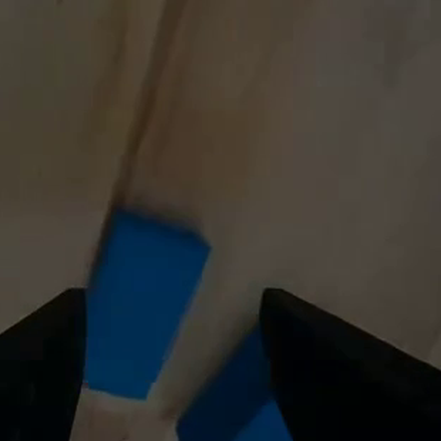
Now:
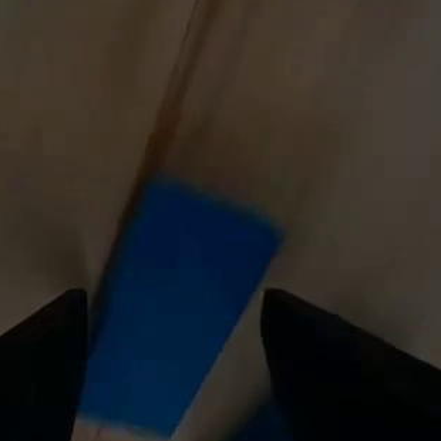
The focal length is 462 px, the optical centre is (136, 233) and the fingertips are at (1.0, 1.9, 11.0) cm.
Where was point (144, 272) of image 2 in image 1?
[116, 280]
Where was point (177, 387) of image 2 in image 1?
[146, 363]
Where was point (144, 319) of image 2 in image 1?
[118, 313]
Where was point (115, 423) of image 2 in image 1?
[101, 393]
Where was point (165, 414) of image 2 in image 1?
[139, 384]
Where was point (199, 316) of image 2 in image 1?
[158, 308]
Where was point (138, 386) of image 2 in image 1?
[118, 363]
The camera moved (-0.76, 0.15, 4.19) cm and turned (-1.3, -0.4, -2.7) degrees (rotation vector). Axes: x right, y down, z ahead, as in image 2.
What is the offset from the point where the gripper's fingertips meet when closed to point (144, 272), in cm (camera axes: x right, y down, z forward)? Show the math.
Same point in image 1: (116, 280)
Lens distortion: small
Without the rotation = (116, 280) rotated by (1.3, 0.4, 2.7) degrees = (117, 269)
Parallax in x = 117 − 144 = -27 px
Pixels from centre = 117 − 136 = -19 px
Depth = (focal length × move right − pixels from centre × move ahead) ÷ parallax = (462 × (-0.76) − (-19) × 4.19) ÷ (-27) = (-351.12 − (-79.61)) ÷ (-27) = -271.51 ÷ (-27) = 10.1 cm
Right of the camera = (x − centre x) × depth ÷ focal length = (144 − 136) × 10.1 ÷ 462 = 0.2 cm
Down from the camera = (y − centre y) × depth ÷ focal length = (272 − 233) × 10.1 ÷ 462 = 0.9 cm
Offset = (right, down, depth) − fingertips = (0.2, 0.9, 10.1) − (1.0, 1.9, 11.0) = (-0.8, -1.0, -0.9) cm
Is that point where the fingertips would close? maybe
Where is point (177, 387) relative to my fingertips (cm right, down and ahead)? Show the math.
Same point in image 1: (146, 363)
Lens distortion: small
Without the rotation = (146, 363) rotated by (1.3, 0.4, 2.7) degrees = (143, 352)
Parallax in y = 352 − 387 = -35 px
Pixels from centre = 352 − 233 = 119 px
Depth = (focal length × move down − pixels from centre × move ahead) ÷ parallax = (462 × 0.15 − 119 × 4.19) ÷ (-35) = (69.3 − 498.61) ÷ (-35) = -429.31 ÷ (-35) = 12.3 cm
Right of the camera = (x − centre x) × depth ÷ focal length = (177 − 136) × 12.3 ÷ 462 = 1.1 cm
Down from the camera = (y − centre y) × depth ÷ focal length = (387 − 233) × 12.3 ÷ 462 = 4.1 cm
Offset = (right, down, depth) − fingertips = (1.1, 4.1, 12.3) − (1.0, 1.9, 11.0) = (0.1, 2.2, 1.3) cm
Is that point where the fingertips would close? no
